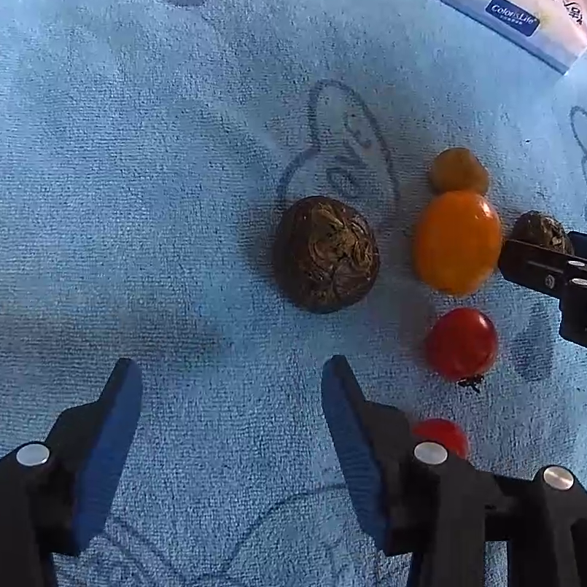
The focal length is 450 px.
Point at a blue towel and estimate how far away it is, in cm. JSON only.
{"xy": [39, 92], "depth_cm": 17.5}
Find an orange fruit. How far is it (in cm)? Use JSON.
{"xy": [460, 230], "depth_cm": 15.5}
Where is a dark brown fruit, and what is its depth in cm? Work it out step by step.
Location: (327, 260)
Opposite edges: (326, 197), (326, 312)
Span in the image = 312 - 197 = 115 px
Actual span ~ 4.1 cm
Depth = focal length * actual span / span in the image = 450 * 4.1 / 115 = 16.0 cm
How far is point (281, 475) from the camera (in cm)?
14.5
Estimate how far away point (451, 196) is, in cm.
16.2
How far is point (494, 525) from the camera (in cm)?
5.9
